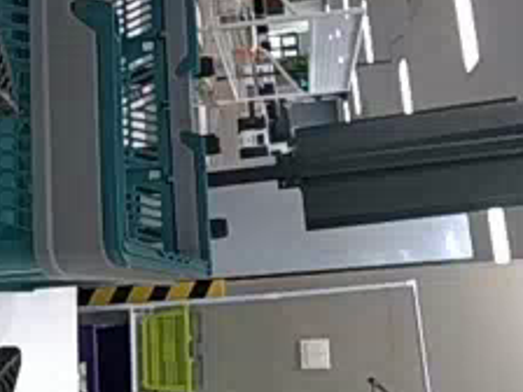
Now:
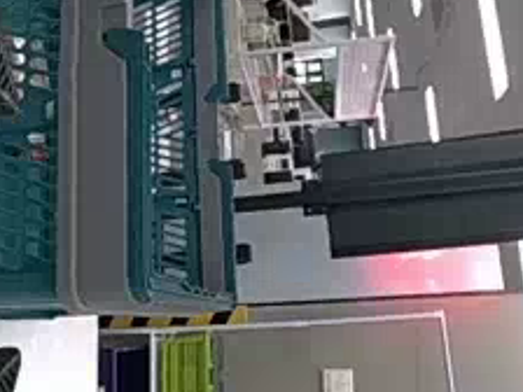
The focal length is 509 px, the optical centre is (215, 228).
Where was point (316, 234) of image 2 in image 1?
[291, 207]
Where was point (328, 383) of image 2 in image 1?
[305, 353]
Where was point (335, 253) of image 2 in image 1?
[309, 225]
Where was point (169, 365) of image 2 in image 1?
[149, 339]
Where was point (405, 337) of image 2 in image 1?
[378, 305]
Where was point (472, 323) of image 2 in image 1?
[442, 290]
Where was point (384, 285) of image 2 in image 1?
[357, 257]
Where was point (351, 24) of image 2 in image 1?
out of view
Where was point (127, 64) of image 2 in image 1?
[97, 35]
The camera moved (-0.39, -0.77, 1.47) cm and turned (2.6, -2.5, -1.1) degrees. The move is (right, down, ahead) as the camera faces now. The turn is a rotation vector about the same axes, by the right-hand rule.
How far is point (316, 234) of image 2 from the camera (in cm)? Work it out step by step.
Match in image 1: (291, 207)
Lens distortion: small
Corrected for the turn = (291, 207) rotated by (-2.6, 2.5, 1.1) degrees = (314, 232)
Parallax in x = 314 - 316 = -2 px, too small to triangulate
Estimated depth: about 237.6 cm
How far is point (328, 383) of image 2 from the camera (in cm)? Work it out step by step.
Match in image 1: (305, 353)
Lens distortion: small
Corrected for the turn = (305, 353) rotated by (-2.6, 2.5, 1.1) degrees = (327, 381)
Parallax in y = 381 - 383 = -2 px, too small to triangulate
Estimated depth: about 217.3 cm
